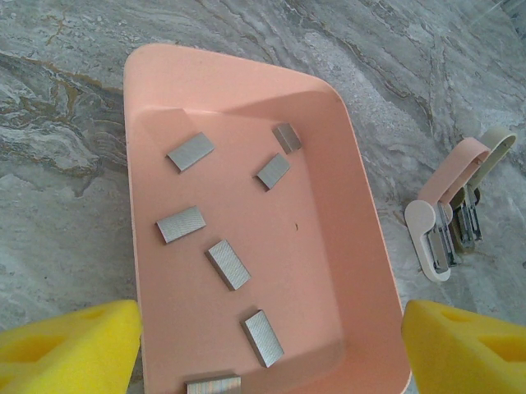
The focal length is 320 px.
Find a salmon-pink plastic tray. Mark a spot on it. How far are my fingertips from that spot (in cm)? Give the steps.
Where the fingertips would meet: at (271, 318), depth ≈ 9.3 cm
Salmon-pink plastic tray: at (306, 235), depth ≈ 20.8 cm
Forward = object depth − fingertip depth = 20.8 − 9.3 = 11.5 cm
Right of the fingertips ≈ 2.4 cm
Down from the fingertips ≈ -1.0 cm
Distance = √(forward² + right² + down²) = √(11.5² + 2.4² + (-1.0)²) = 11.8 cm
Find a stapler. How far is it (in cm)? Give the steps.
Pixel: (428, 213)
Opposite edges: (421, 265), (458, 143)
Size in pixels = √((458 − 421)² + (265 − 143)²) = 127 px
Real size ≈ 9.7 cm
Depth = focal length × real size / size in pixels = 320 × 9.7 / 127 = 24.4 cm
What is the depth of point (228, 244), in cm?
17.5
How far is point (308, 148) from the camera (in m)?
0.227
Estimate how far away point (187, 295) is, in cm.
16.0
